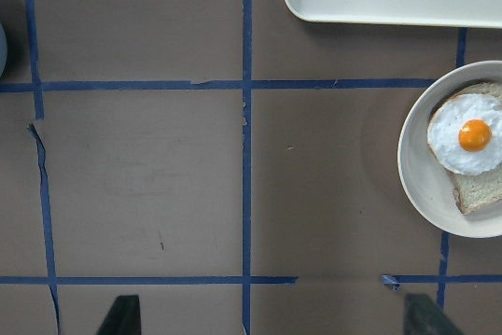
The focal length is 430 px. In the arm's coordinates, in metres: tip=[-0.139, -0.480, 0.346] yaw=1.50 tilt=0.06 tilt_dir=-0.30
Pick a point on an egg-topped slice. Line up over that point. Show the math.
Egg-topped slice: pixel (469, 128)
Where the gripper would land: (249, 151)
Offset right in the picture ≈ 0.240 m
Offset up in the picture ≈ 0.028 m
Picture right, in the arm's axes = (cos(yaw), sin(yaw)) = (cos(1.50), sin(1.50)) = (0.071, 0.997)
Picture up, in the arm's axes = (-sin(yaw), cos(yaw)) = (-0.997, 0.071)
Move = offset right × picture right + offset up × picture up = 0.240 × (0.071, 0.997) + 0.028 × (-0.997, 0.071) = (-0.011, 0.241) m
New position = tip + move = (-0.139, -0.480) + (-0.011, 0.241) = (-0.150, -0.239) m
Length of the move = √((-0.011)² + 0.241²) = 0.241 m
Already lined up (within 0.02 m)? 0.241 ≥ 0.02, so no
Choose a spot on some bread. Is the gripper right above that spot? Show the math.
Bread: pixel (476, 191)
Where the gripper would land: (249, 151)
Offset right in the picture ≈ 0.260 m
Offset up in the picture ≈ -0.047 m
Picture right, in the arm's axes = (cos(yaw), sin(yaw)) = (cos(1.50), sin(1.50)) = (0.071, 0.997)
Picture up, in the arm's axes = (-sin(yaw), cos(yaw)) = (-0.997, 0.071)
Move = offset right × picture right + offset up × picture up = 0.260 × (0.071, 0.997) + (-0.047) × (-0.997, 0.071) = (0.065, 0.256) m
New position = tip + move = (-0.139, -0.480) + (0.065, 0.256) = (-0.074, -0.224) m
Length of the move = √(0.065² + 0.256²) = 0.264 m
Lined up (within 0.02 m)? 0.264 ≥ 0.02, so no
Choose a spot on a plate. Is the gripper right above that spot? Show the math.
Plate: pixel (428, 187)
Where the gripper would land: (249, 151)
Offset right in the picture ≈ 0.209 m
Offset up in the picture ≈ -0.043 m
Picture right, in the arm's axes = (cos(yaw), sin(yaw)) = (cos(1.50), sin(1.50)) = (0.071, 0.997)
Picture up, in the arm's axes = (-sin(yaw), cos(yaw)) = (-0.997, 0.071)
Move = offset right × picture right + offset up × picture up = 0.209 × (0.071, 0.997) + (-0.043) × (-0.997, 0.071) = (0.058, 0.205) m
New position = tip + move = (-0.139, -0.480) + (0.058, 0.205) = (-0.081, -0.275) m
Length of the move = √(0.058² + 0.205²) = 0.213 m
Lined up (within 0.02 m)? 0.213 ≥ 0.02, so no
